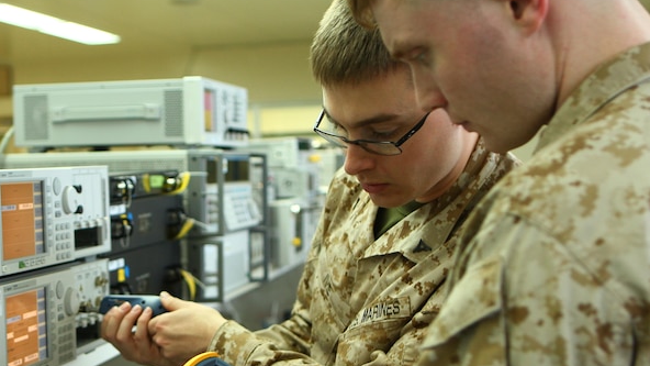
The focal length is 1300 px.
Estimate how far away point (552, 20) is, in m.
1.016
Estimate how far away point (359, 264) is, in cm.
152.9
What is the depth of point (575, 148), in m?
0.983
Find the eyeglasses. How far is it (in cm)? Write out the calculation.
Position in the image: (370, 144)
Opposite edges: (313, 130), (419, 130)
Size in the image = 419 - 313 = 106 px
Physical size ~ 11.7 cm
Distance from the camera = focal length * physical size / size in the image = 1300 * 11.7 / 106 = 143.5 cm
